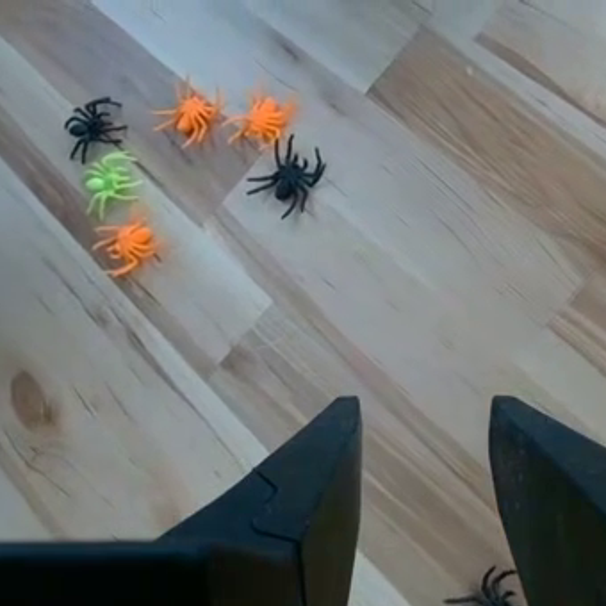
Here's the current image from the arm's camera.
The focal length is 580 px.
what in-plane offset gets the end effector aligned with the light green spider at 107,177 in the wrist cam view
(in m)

0.137 m to the left and 0.025 m up

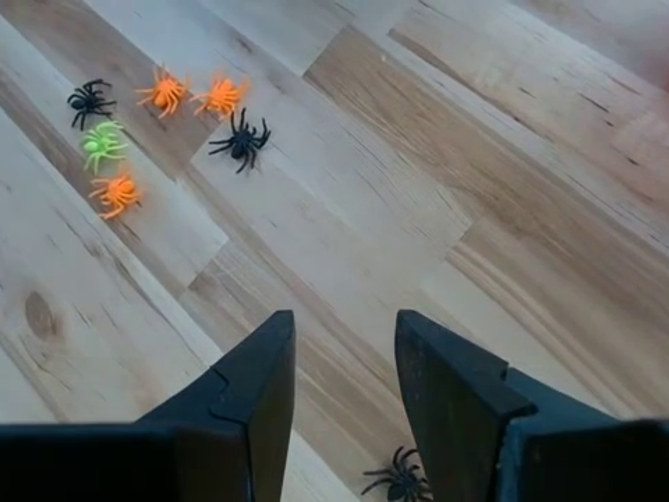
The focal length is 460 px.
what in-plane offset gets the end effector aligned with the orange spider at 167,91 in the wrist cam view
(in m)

0.093 m to the left and 0.052 m up

